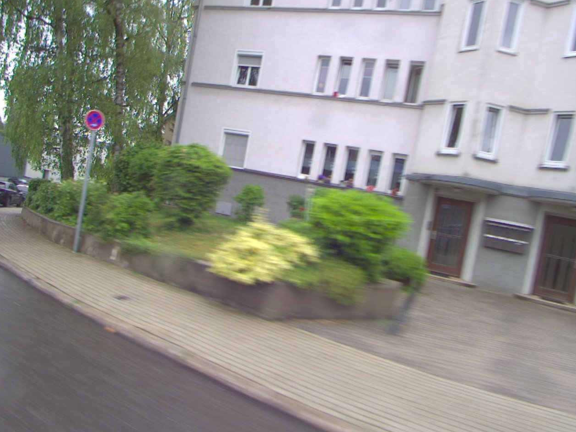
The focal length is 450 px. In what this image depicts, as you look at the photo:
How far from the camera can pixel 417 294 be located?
9.99 metres

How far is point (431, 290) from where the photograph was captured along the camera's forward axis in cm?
1108

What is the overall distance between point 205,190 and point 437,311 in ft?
16.9

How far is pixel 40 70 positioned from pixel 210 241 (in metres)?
10.2

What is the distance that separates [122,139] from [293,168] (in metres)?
5.97

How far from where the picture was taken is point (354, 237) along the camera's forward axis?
6.72 metres

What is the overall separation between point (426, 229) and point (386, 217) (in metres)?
7.13

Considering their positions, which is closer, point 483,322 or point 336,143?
point 483,322

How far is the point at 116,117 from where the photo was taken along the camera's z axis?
1607cm

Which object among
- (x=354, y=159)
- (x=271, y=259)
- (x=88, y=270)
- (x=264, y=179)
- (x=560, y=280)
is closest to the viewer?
(x=271, y=259)

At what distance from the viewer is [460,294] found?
11330 mm

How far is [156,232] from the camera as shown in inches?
373

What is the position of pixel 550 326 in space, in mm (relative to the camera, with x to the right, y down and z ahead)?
(4926, 2012, 8720)

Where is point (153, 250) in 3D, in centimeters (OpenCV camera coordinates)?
(-239, 59, 788)

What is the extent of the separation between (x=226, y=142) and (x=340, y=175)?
186 inches

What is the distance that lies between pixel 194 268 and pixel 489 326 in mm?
4994

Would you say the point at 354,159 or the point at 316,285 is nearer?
the point at 316,285

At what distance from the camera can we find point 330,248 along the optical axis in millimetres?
7273

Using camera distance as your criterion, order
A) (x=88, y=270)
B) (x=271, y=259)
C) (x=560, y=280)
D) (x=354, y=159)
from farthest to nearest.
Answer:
(x=354, y=159) → (x=560, y=280) → (x=88, y=270) → (x=271, y=259)

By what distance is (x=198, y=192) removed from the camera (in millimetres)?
9554

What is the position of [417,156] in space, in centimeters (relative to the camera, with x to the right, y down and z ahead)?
(403, -179, 1431)

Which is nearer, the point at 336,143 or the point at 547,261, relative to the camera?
the point at 547,261

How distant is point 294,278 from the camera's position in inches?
241
